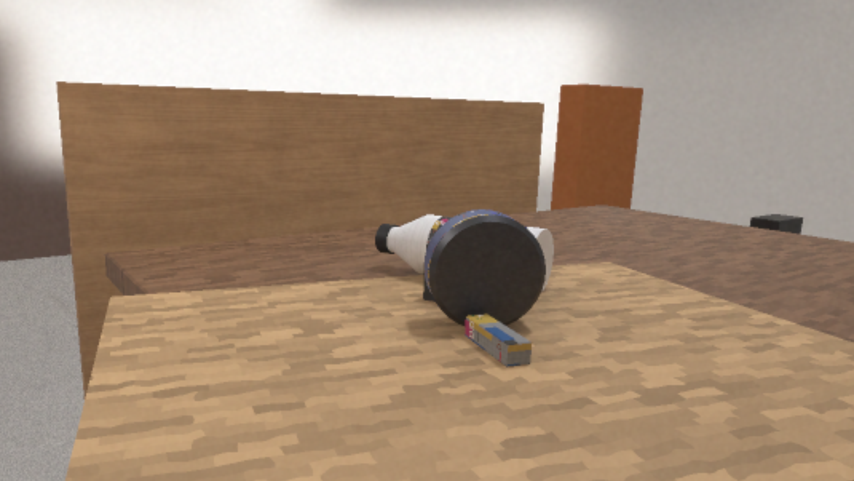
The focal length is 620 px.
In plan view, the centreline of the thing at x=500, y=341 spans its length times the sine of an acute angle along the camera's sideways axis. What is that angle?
23 degrees

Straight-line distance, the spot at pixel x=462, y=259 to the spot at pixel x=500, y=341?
3 inches

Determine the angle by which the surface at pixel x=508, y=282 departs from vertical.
0 degrees

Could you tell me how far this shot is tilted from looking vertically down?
79 degrees

